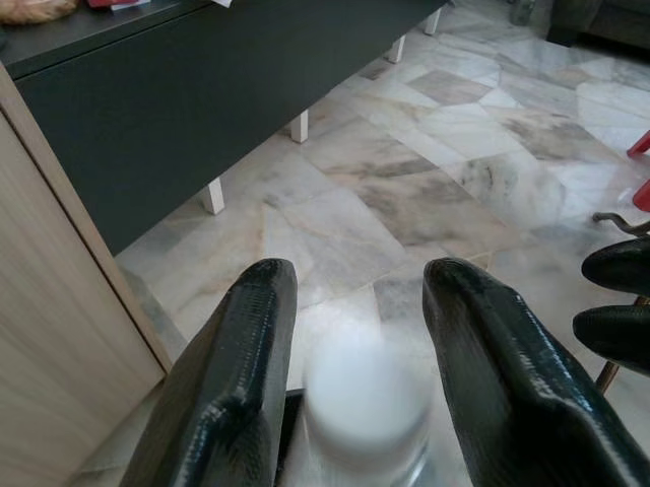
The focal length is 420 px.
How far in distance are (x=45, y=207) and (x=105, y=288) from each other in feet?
0.495

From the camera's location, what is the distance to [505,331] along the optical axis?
0.064 m

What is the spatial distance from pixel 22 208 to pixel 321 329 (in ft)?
2.078

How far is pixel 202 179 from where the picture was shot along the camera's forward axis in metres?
0.819

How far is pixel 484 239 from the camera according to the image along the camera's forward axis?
1112 millimetres

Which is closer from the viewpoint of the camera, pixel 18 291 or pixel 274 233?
pixel 18 291

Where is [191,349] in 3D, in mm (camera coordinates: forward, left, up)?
(64, 21, -17)

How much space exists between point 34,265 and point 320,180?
34.28 inches

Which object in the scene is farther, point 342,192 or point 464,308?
point 342,192

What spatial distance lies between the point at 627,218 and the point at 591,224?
13.4 centimetres

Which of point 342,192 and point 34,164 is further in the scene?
point 342,192

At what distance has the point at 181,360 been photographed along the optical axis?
0.209 feet

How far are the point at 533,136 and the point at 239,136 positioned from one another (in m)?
1.116

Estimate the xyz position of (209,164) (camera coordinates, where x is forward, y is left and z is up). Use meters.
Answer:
(0.820, 0.237, 0.155)

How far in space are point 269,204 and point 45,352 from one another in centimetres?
71.6

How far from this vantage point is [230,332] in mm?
63

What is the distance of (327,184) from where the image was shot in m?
1.193

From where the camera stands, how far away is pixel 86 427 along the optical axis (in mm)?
601

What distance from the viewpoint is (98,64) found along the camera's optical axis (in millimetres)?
528

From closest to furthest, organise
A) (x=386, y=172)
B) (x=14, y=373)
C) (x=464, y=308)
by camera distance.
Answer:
(x=464, y=308), (x=14, y=373), (x=386, y=172)

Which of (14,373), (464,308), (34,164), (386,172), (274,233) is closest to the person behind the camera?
(464,308)

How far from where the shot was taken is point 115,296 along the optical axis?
0.525 meters

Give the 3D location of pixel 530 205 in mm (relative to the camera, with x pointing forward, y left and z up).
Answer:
(1222, -608, 109)
